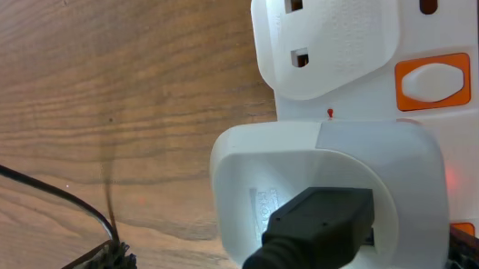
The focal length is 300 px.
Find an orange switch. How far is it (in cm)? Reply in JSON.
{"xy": [456, 61], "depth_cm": 8.6}
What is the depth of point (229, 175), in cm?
8.8
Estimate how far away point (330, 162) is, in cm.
7.1
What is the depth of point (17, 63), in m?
0.23
